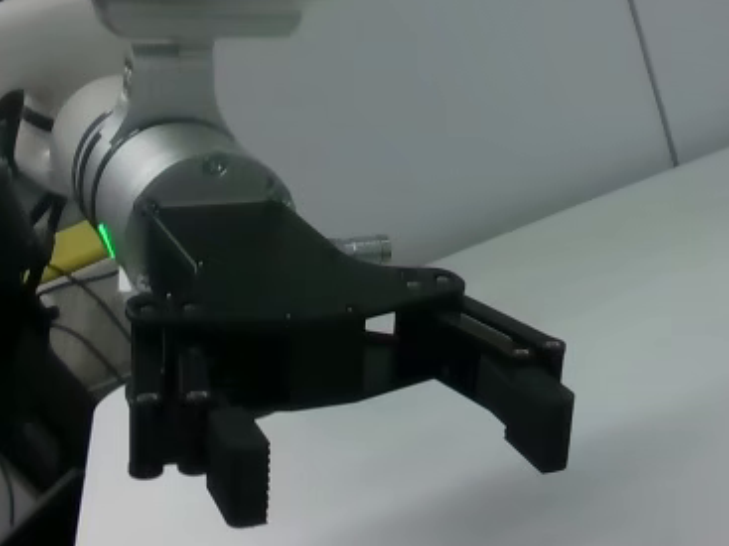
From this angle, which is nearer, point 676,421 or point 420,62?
point 676,421

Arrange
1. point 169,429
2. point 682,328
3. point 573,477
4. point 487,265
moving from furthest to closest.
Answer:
point 487,265
point 682,328
point 573,477
point 169,429

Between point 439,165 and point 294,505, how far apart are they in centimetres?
34.2

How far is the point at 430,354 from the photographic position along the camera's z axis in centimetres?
37.7

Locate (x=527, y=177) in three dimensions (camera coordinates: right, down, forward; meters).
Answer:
(0.119, -0.070, 0.872)

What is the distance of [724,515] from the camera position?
0.459m

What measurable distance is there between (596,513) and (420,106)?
1.373 feet

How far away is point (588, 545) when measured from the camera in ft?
1.549

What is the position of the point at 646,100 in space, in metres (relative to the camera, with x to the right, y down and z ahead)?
(0.206, -0.126, 0.866)

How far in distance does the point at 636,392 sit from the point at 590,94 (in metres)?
0.342

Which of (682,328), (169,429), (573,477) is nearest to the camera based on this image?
(169,429)

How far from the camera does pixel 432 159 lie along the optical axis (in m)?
0.858

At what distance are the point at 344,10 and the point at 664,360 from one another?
352 millimetres

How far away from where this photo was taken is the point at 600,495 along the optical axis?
0.501 meters

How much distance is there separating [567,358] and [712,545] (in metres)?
0.198

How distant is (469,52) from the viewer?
83.6 cm

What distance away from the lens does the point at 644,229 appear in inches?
30.30

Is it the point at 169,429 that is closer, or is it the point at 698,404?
the point at 169,429

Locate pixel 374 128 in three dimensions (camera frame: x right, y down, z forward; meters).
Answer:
(0.007, -0.102, 0.845)

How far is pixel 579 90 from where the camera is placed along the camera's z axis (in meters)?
0.856

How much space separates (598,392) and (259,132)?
34.7cm

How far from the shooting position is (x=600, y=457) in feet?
1.732

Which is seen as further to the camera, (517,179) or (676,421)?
(517,179)
